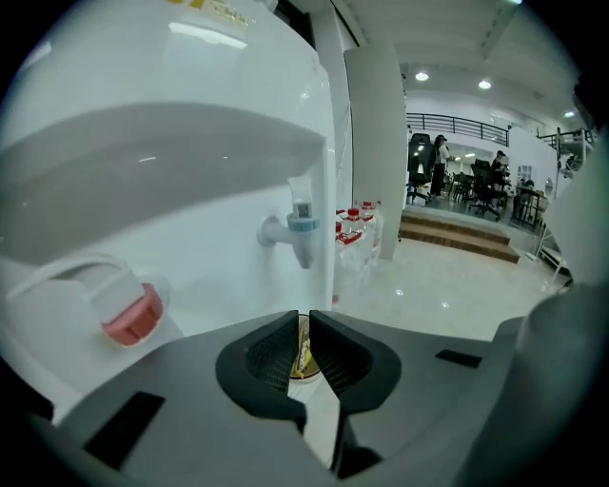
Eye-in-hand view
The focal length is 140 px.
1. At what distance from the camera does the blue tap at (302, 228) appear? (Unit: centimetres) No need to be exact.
The blue tap at (302, 228) sits about 11 centimetres away.
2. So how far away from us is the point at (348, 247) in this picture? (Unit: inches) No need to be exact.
Maybe 23 inches.
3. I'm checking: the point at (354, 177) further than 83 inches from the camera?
nope
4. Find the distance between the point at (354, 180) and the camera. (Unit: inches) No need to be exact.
46 inches.
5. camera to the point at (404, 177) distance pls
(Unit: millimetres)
928 millimetres.
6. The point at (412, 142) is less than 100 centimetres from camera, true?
nope
